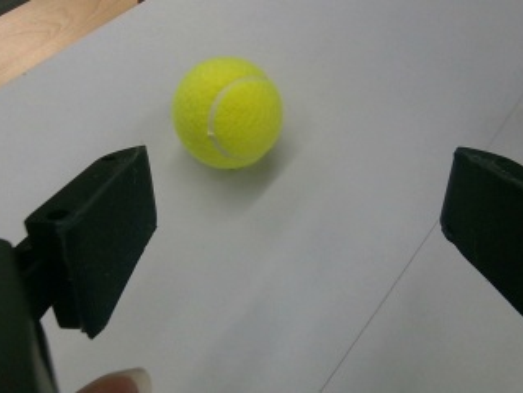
Judging by the image, how wide do you think the tennis ball is? (Unit: inches) -> Approx. 2.4 inches.
